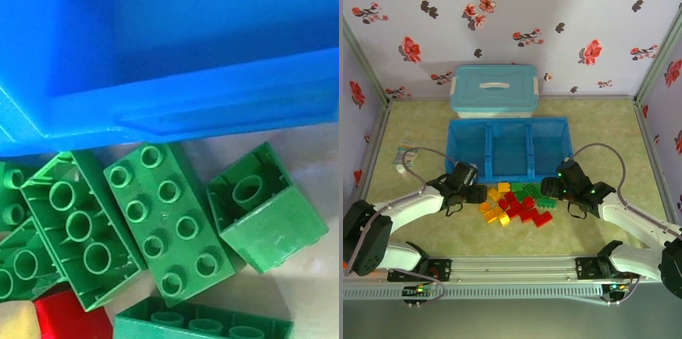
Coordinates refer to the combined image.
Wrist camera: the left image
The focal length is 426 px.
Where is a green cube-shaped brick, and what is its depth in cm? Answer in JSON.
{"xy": [266, 209], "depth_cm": 14.7}
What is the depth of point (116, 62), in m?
0.205
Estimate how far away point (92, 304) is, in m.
0.174
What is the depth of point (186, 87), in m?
0.136
